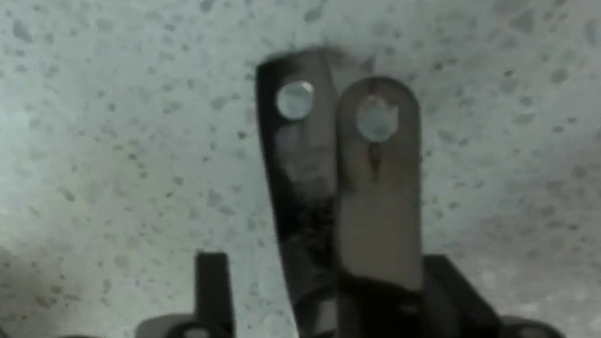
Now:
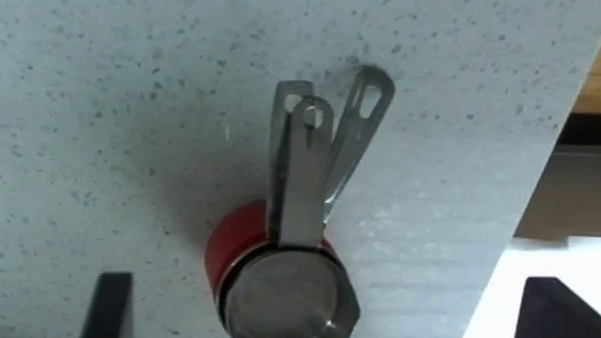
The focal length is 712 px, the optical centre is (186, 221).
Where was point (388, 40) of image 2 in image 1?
out of view
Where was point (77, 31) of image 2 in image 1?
[563, 217]
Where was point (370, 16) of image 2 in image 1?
out of view
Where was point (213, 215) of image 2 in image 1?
out of view
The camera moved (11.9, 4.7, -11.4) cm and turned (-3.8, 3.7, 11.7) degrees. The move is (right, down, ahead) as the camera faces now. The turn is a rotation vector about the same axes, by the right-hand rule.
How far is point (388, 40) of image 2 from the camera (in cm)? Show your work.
Match in image 1: out of view, so can't triangulate
Estimated depth ~ 29.7 cm
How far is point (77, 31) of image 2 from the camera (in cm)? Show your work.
Match in image 1: (563, 217)
Lens distortion: small
With the camera's turn undone = (563, 217) rotated by (3.8, -3.7, -11.7) degrees = (495, 101)
Parallax in x = 495 - 77 = 418 px
Pixels from centre = 495 - 186 = 309 px
Depth = (focal length * move right - pixels from centre * move ahead) / parallax = (712 * 11.9 - 309 * (-11.4)) / 418 = (8472.8 - (-3522.6)) / 418 = 11995.4 / 418 = 28.7 cm
